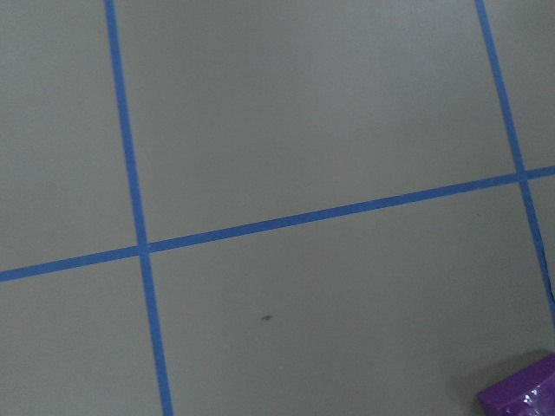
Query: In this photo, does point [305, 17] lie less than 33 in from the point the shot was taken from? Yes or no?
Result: yes
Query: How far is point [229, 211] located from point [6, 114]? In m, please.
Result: My estimate is 0.248 m.
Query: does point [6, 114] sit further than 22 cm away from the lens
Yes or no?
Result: yes
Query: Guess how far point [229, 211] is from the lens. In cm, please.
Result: 41.0 cm, roughly.
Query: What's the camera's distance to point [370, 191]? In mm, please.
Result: Approximately 419 mm.
